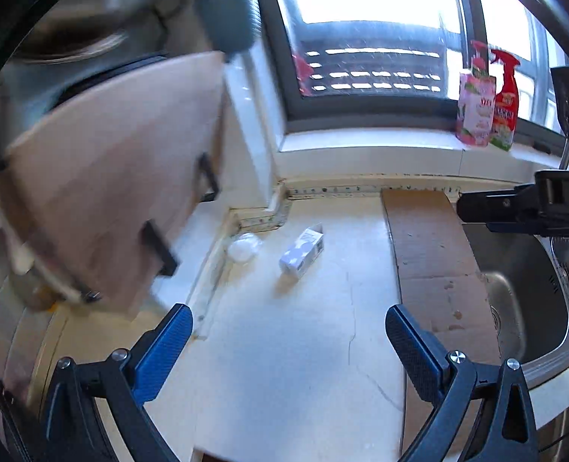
[INFO] relative depth the surface at (481, 260) wrt the surface at (309, 438): 16.8 centimeters
[INFO] camera depth of the surface at (317, 396): 24.5 centimeters
[INFO] the surface at (363, 319) distance from lens: 31.0 centimeters
[INFO] the surface at (408, 281) range from camera: 32.6 centimeters
[INFO] farther one between the surface at (402, 181) and the surface at (239, 90): The surface at (402, 181)
